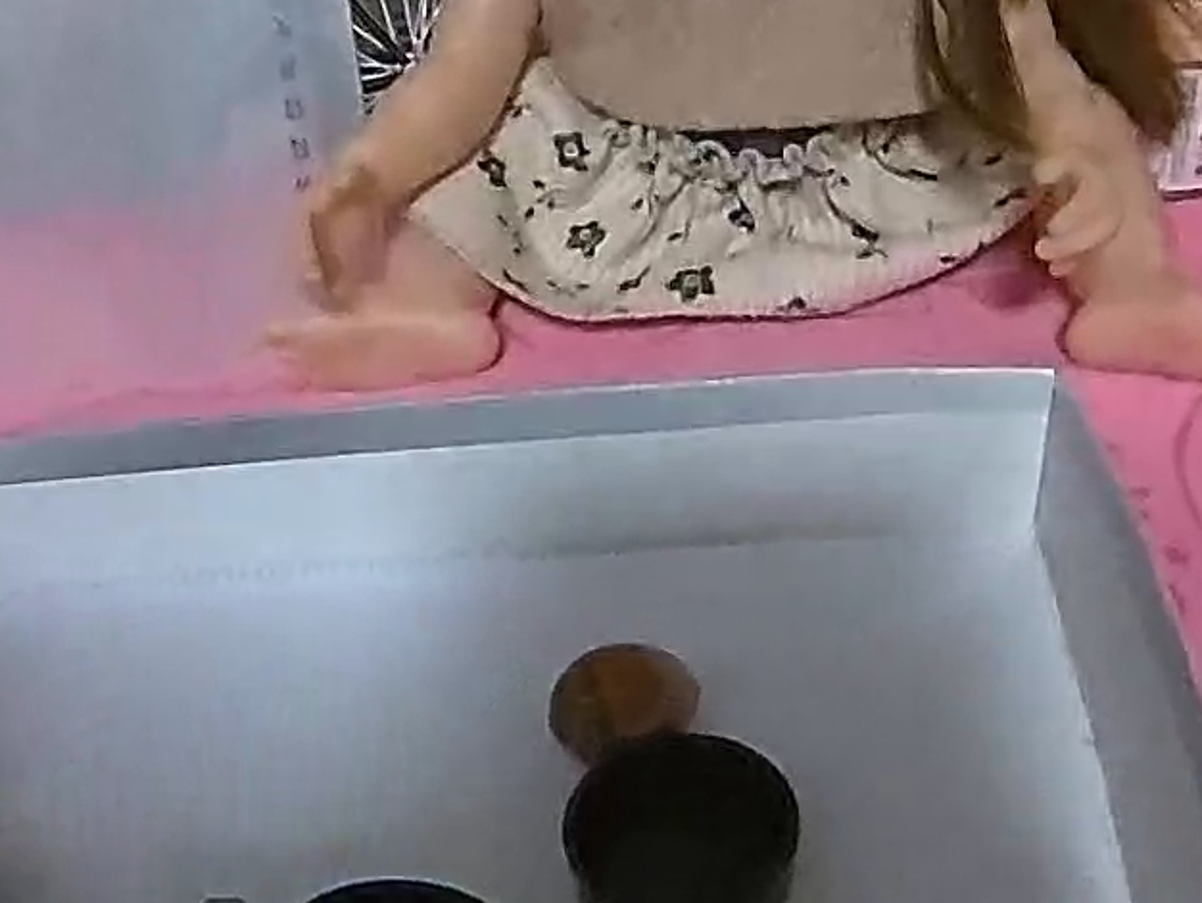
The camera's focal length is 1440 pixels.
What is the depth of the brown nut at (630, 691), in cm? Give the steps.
Physical span ≈ 2.3 cm
Opposite edges: (550, 720), (690, 671)
Span in the image = √((690 - 550)² + (720 - 671)²) = 148 px
Distance = focal length · physical span / span in the image = 1440 · 2.3 / 148 = 22.4 cm
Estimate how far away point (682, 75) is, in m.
0.31
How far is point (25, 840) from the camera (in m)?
0.23
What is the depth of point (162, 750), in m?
0.24
